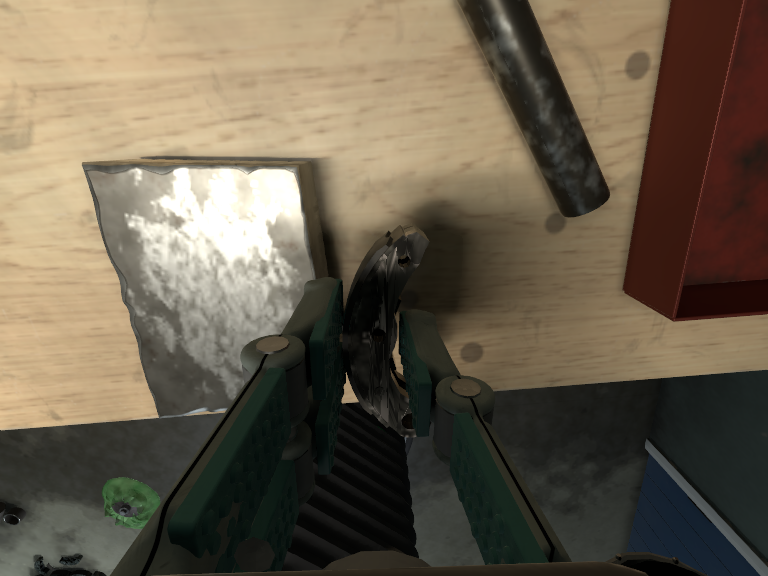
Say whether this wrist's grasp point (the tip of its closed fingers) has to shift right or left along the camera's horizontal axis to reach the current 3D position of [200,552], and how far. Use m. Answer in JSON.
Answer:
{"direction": "left", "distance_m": 0.020}

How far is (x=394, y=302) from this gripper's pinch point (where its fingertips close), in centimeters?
2.0

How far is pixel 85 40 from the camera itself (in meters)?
0.167

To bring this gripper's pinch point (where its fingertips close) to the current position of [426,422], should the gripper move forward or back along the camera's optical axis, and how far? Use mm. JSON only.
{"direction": "back", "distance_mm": 26}

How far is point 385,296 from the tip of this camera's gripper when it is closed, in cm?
2.1

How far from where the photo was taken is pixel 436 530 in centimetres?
156.2

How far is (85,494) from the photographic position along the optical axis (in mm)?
1426

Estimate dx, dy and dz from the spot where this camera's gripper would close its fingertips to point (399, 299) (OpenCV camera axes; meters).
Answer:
(0.010, -0.019, 0.008)

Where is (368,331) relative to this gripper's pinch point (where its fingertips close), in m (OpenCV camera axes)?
(-0.001, -0.007, 0.007)

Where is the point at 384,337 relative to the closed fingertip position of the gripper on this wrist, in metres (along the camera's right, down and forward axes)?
(0.004, -0.005, 0.010)

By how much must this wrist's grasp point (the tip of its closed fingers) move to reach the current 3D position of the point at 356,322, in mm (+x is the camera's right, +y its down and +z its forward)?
(-6, -11, 6)

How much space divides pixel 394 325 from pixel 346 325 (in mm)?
17

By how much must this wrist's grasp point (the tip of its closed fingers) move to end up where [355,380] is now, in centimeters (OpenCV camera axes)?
(-0.7, 1.2, 1.4)

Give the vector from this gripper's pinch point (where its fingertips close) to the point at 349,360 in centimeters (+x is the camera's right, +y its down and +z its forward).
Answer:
(-0.9, 0.4, 1.1)

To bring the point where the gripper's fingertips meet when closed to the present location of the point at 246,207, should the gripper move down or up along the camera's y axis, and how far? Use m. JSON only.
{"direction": "up", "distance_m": 0.056}

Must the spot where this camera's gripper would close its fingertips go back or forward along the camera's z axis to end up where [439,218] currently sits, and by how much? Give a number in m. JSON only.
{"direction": "forward", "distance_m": 0.070}

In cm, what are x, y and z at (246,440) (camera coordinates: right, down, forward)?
(-2.3, 2.6, 6.4)

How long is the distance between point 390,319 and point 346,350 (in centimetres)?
2.0

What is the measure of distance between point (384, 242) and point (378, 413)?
69 millimetres

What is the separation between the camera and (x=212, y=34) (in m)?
0.168
